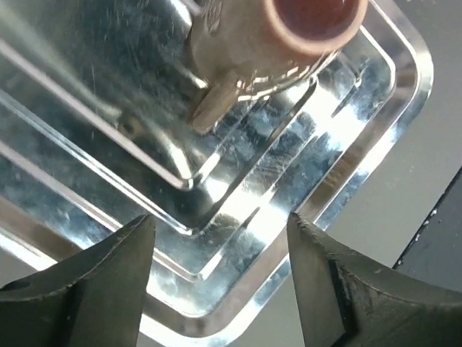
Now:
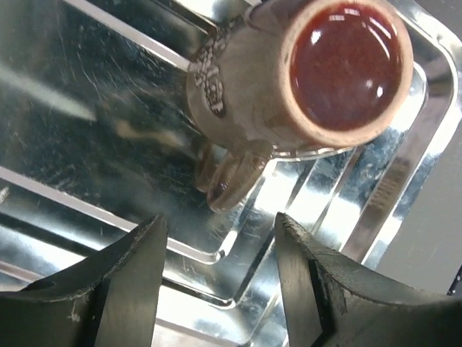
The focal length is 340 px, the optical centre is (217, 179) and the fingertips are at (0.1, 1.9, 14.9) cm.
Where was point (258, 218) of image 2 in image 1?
[231, 159]
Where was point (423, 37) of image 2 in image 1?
[394, 33]
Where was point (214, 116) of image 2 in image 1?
[209, 39]
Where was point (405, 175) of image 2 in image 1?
[357, 160]
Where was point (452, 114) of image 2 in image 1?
[411, 107]
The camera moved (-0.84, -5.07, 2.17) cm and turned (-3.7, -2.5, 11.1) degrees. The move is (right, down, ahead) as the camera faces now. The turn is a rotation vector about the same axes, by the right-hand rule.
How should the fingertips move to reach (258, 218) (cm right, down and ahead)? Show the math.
Match in image 1: (231, 159)
Lens distortion: small
Without the rotation = (231, 159) rotated by (3.7, 2.5, -11.1) degrees = (240, 133)
Parallax in y = 133 - 218 = -85 px
Pixels from centre = 133 - 179 = -46 px
Depth = (focal length × move down - pixels from centre × move ahead) / parallax = (340 × (-5.07) - (-46) × 2.17) / (-85) = (-1723.8 - (-99.82)) / (-85) = -1623.98 / (-85) = 19.1 cm
Right of the camera = (x - centre x) × depth / focal length = (258 - 217) × 19.1 / 340 = 2.3 cm
Down from the camera = (y - centre y) × depth / focal length = (218 - 179) × 19.1 / 340 = 2.2 cm
Offset = (right, down, depth) - fingertips = (2.3, 2.2, 19.1) - (0.1, 1.9, 14.9) = (2.2, 0.3, 4.2) cm
Would the fingertips close on that exact spot? no
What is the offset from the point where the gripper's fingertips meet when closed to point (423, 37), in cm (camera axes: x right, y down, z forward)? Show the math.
Match in image 1: (394, 33)
Lens distortion: small
Without the rotation = (394, 33) rotated by (3.7, 2.5, -11.1) degrees = (384, -33)
Parallax in y = -33 - 37 = -70 px
Pixels from centre = -33 - 179 = -212 px
Depth = (focal length × move down - pixels from centre × move ahead) / parallax = (340 × (-5.07) - (-212) × 2.17) / (-70) = (-1723.8 - (-460.04)) / (-70) = -1263.76 / (-70) = 18.1 cm
Right of the camera ≈ 11.2 cm
Down from the camera ≈ -7.6 cm
Offset = (right, down, depth) - fingertips = (11.2, -7.6, 18.1) - (0.1, 1.9, 14.9) = (11.1, -9.5, 3.2) cm
Would the fingertips close on that exact spot? no
